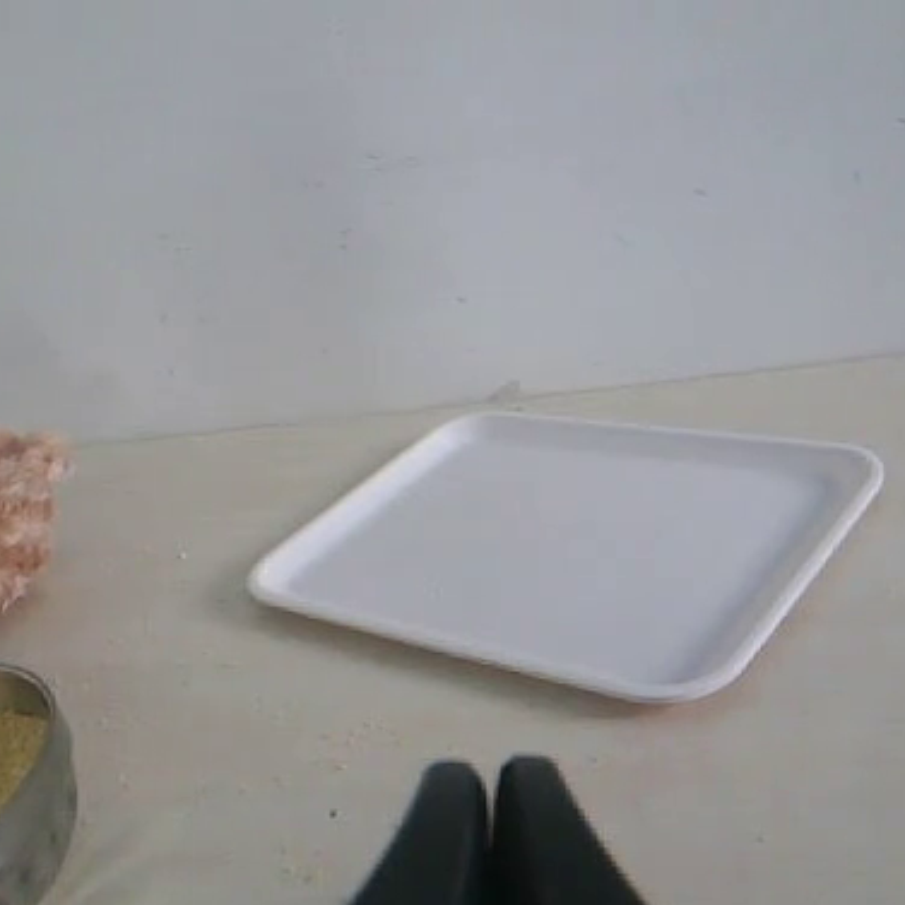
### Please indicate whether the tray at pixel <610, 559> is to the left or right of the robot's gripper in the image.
right

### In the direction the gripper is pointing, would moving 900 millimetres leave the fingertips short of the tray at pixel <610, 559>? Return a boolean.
false

